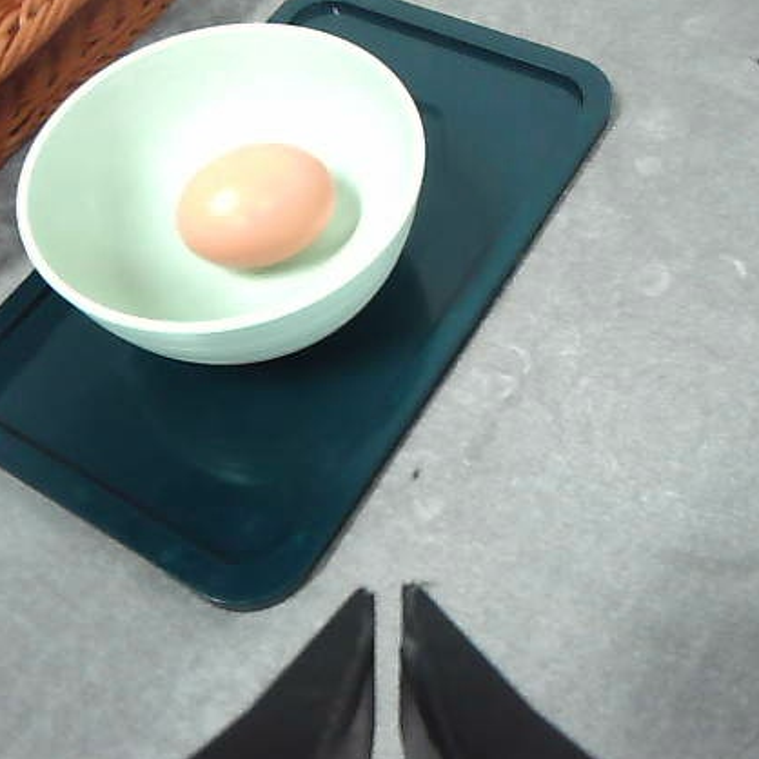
A puck slides from the green bowl at (x=108, y=193) horizontally toward the right border of the image. Will it go over the image's central vertical line? Answer: yes
Which half, top or bottom, does the tan egg at (x=256, y=202) occupy after the frame is given a three-quarter turn anticlockwise? Answer: top
